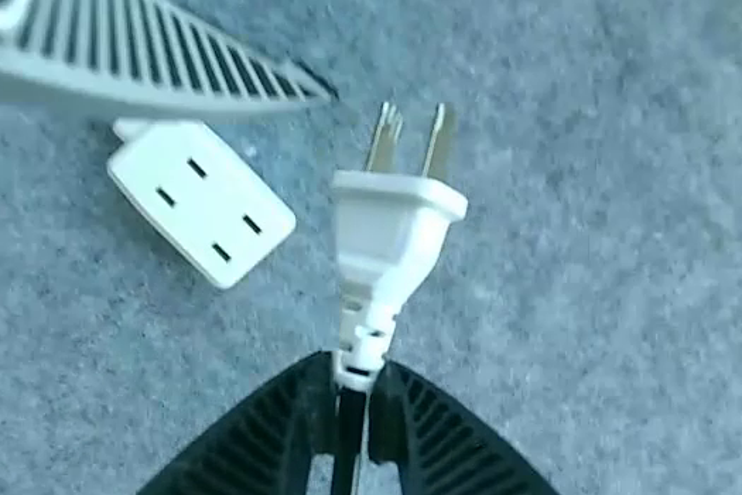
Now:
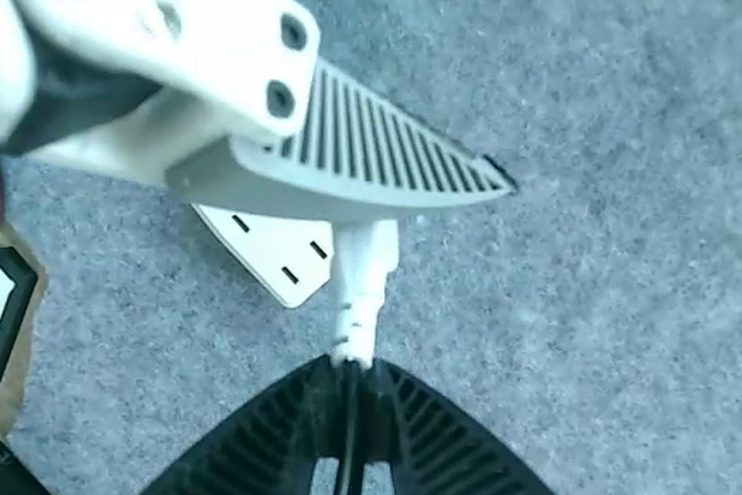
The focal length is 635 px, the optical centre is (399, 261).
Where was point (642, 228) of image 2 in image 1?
[602, 199]
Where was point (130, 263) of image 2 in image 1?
[50, 247]
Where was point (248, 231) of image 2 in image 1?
[173, 204]
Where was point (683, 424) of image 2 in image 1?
[655, 408]
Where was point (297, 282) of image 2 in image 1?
[229, 260]
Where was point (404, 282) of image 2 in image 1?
hidden
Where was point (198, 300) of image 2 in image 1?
[125, 286]
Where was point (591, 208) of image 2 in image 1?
[548, 180]
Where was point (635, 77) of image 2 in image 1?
[588, 42]
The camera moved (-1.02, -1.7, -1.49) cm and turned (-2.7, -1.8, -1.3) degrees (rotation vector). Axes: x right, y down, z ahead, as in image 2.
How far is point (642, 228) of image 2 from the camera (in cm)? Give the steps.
In image 1: (602, 199)
Lens distortion: small
With the camera's turn undone = (602, 199) rotated by (2.7, 1.8, 1.3) degrees = (627, 173)
Disparity in y = 173 − 228 = -55 px
Pixels from centre = 173 − 261 = -88 px
Depth = (focal length × move down − pixels from centre × move ahead) / disparity = (635 × (-1.7) − (-88) × (-1.49)) / (-55) = (-1079.5 − 131.12) / (-55) = -1210.62 / (-55) = 22.0 cm
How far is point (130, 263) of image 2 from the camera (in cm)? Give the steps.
In image 1: (50, 247)
Lens distortion: small
With the camera's turn undone = (50, 247) rotated by (2.7, 1.8, 1.3) degrees = (75, 210)
Disparity in x = 75 − 130 = -55 px
Pixels from centre = 75 − 399 = -324 px
Depth = (focal length × move right − pixels from centre × move ahead) / disparity = (635 × (-1.02) − (-324) × (-1.49)) / (-55) = (-647.7 − 482.76) / (-55) = -1130.46 / (-55) = 20.6 cm
